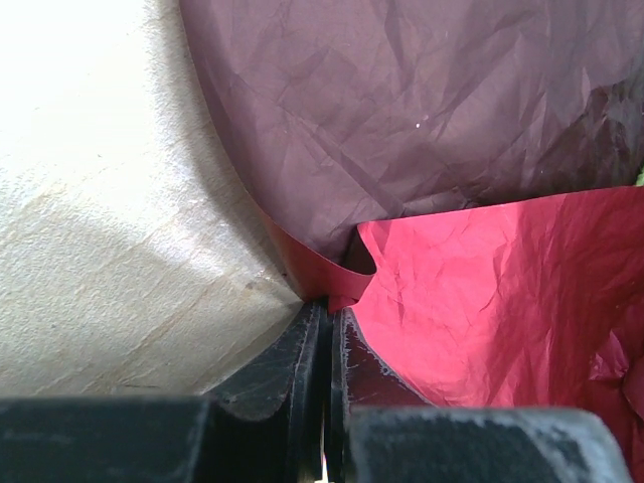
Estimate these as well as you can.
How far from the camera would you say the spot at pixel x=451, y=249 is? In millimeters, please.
Maybe 179 mm.
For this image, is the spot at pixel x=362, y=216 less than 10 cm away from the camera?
no
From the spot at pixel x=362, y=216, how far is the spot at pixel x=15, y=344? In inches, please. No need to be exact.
I'd say 4 in.
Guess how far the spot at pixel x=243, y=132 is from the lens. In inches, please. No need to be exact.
Approximately 5 in.
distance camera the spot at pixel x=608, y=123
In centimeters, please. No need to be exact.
Close to 23 cm.
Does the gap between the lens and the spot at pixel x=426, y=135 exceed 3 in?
yes
